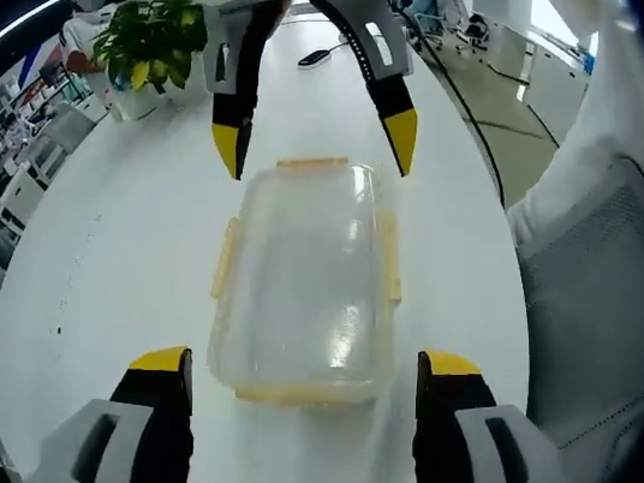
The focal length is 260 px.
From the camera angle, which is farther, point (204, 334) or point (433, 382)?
point (204, 334)

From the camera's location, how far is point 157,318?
8.63 inches

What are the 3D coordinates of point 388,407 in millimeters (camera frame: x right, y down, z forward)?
(54, 130, 164)

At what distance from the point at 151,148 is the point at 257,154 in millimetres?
270

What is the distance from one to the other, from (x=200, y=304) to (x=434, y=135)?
372 mm

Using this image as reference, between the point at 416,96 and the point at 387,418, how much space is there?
1.572 ft

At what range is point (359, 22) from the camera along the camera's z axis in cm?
9.6

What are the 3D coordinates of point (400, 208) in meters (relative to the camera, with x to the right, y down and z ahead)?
(0.084, -0.035, 0.261)

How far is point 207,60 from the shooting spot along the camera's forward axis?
119 mm

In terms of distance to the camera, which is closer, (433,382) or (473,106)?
(433,382)

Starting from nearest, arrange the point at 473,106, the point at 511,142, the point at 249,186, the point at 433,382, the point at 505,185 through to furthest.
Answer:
the point at 433,382
the point at 249,186
the point at 505,185
the point at 511,142
the point at 473,106

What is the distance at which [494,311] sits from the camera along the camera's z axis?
0.191 metres

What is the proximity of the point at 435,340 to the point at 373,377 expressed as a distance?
0.061 m

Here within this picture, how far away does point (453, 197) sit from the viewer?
0.262 m

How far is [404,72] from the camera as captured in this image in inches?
4.58

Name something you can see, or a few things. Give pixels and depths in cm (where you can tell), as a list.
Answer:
- white counter (106, 286): 24.5 cm
- clear plastic food container (303, 280)
- potted green plant (151, 40)

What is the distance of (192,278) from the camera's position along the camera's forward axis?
0.794 feet

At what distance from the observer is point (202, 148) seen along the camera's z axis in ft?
1.203
